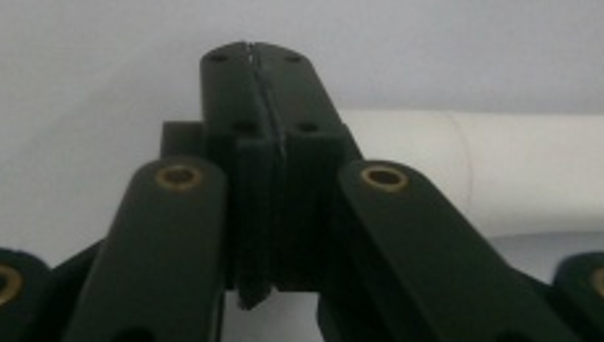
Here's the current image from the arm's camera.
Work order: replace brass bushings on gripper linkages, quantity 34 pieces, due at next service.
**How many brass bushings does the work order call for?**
The work order calls for 34 brass bushings.

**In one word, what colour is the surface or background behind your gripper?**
Grey

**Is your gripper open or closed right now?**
It looks closed

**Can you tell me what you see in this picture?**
A black two-jawed gripper is in front of a white cylindrical object that lies against a plain, pale background.

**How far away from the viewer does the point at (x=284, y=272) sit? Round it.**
0.08 m.

